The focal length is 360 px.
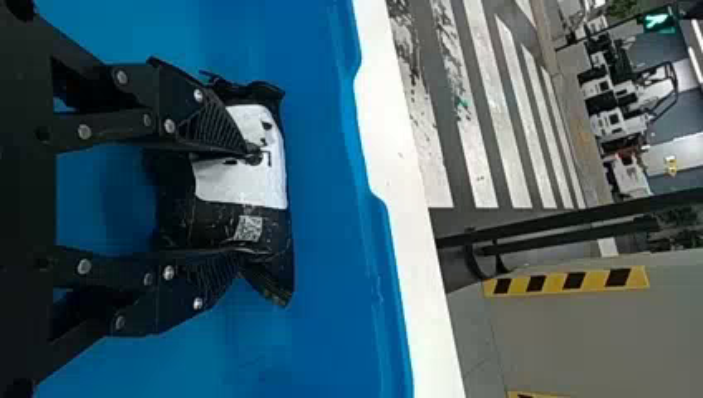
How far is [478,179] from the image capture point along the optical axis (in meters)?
2.340

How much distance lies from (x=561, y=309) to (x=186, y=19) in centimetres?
215.4

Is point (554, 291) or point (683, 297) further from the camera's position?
point (554, 291)

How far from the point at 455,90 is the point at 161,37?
2417 millimetres

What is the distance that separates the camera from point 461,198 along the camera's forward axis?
2119 millimetres

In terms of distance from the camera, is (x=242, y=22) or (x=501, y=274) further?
(x=501, y=274)

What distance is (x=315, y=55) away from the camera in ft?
0.734

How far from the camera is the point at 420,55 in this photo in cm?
216.1

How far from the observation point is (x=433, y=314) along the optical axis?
1.058 ft

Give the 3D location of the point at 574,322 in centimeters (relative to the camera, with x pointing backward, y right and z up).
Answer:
(-183.5, 112.1, -64.4)

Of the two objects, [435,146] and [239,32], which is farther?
[435,146]

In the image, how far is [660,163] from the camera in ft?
18.949

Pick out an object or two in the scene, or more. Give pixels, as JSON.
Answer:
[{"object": "black packet", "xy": [199, 224]}]

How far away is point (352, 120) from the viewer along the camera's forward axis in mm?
210

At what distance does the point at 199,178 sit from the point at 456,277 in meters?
1.847

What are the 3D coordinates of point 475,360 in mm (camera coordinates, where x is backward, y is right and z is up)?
(-1797, 595, -820)

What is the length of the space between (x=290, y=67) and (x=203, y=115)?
0.094 metres

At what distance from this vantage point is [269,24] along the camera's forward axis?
9.73 inches
